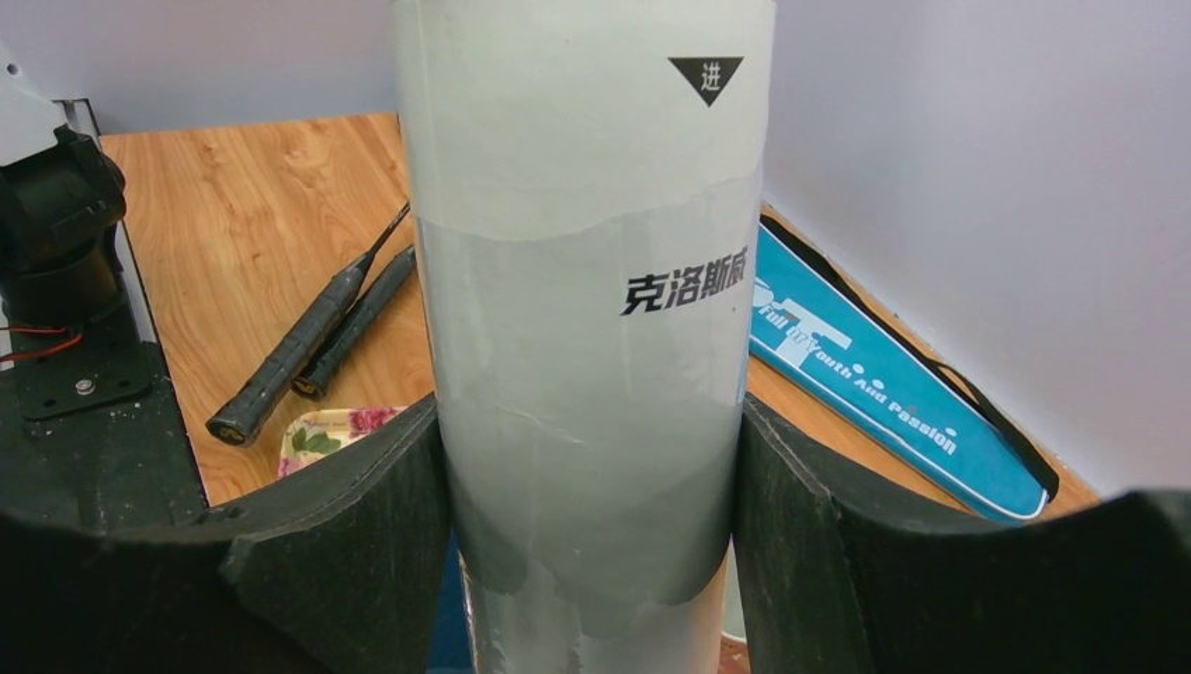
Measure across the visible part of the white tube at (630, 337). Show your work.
Actual span ≈ 5.2 cm
Edges: (431, 337), (747, 337)
Span in the image = 747 − 431 = 316 px
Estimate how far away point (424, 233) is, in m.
0.090
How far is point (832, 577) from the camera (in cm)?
7.6
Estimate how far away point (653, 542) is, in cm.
10.3
